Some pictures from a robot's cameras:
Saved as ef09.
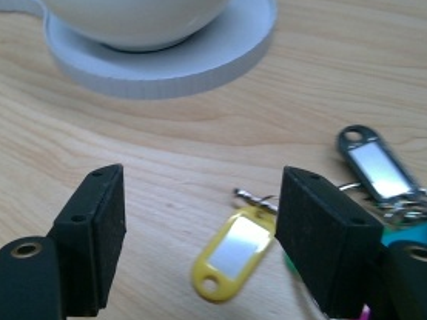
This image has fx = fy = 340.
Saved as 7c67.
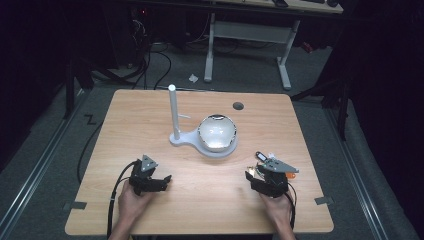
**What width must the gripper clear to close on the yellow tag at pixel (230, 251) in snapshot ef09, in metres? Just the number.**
0.022

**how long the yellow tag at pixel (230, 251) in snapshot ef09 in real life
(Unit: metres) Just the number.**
0.051

